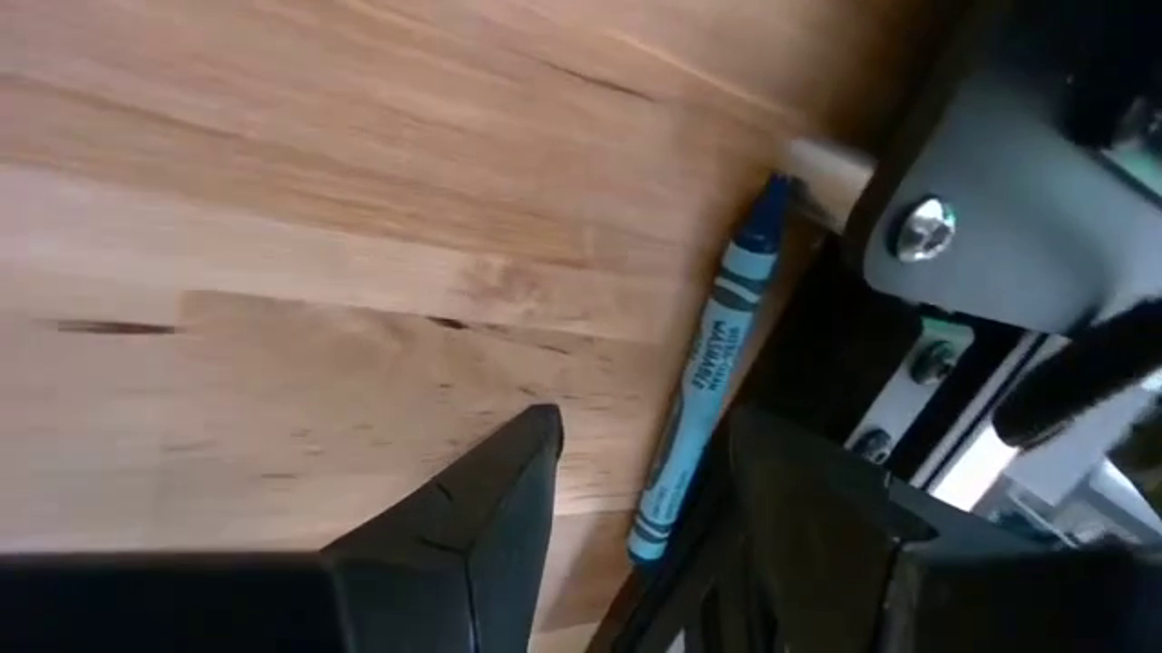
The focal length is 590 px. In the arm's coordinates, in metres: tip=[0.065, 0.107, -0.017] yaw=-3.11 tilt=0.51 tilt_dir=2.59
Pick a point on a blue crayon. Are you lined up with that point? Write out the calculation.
Blue crayon: at (716, 370)
Going straight down, the gripper lands at: (633, 403)
Offset right in the image ~ 0.015 m
Offset up in the image ~ 0.007 m
Image right, in the arm's axes = (cos(yaw), sin(yaw)) = (cos(-3.11), sin(-3.11)) = (-1.000, -0.032)
Image up, in the arm's axes = (-sin(yaw), cos(yaw)) = (0.032, -1.000)
Move = offset right * image right + offset up * image up = 0.015 * (-1.000, -0.032) + 0.007 * (0.032, -1.000) = (-0.015, -0.007) m
Target = tip + move = (0.065, 0.107) + (-0.015, -0.007) = (0.050, 0.100) m
Length of the move = sqrt((-0.015)**2 + (-0.007)**2) = 0.017 m
Lined up (within 0.02 m)? 0.017 < 0.02, so yes
